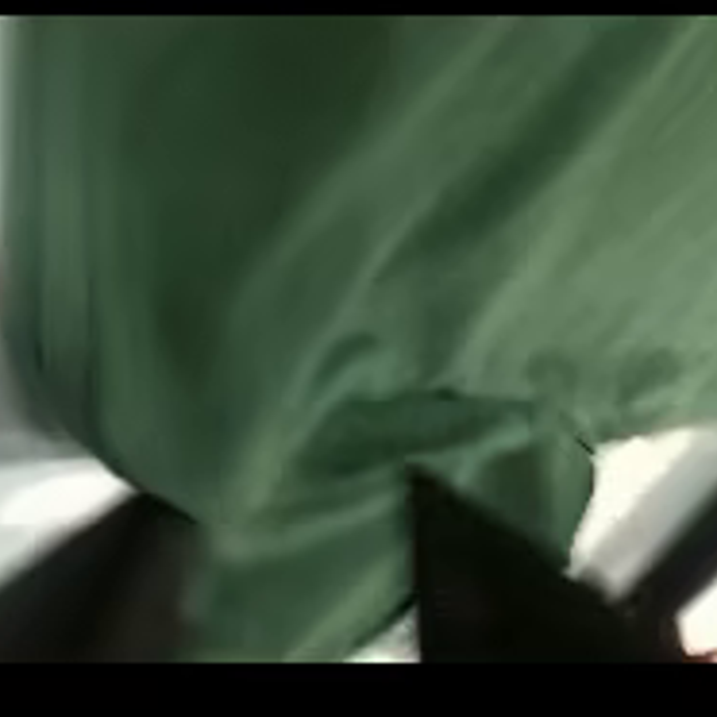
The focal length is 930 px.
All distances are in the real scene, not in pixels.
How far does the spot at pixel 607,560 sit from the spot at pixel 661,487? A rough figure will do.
about 3in
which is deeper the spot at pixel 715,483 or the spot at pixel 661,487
the spot at pixel 715,483
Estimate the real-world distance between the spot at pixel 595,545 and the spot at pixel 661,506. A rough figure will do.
about 3in
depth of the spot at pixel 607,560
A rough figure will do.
about 23in
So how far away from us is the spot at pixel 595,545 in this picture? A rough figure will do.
about 21in
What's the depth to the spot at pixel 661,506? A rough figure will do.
about 22in
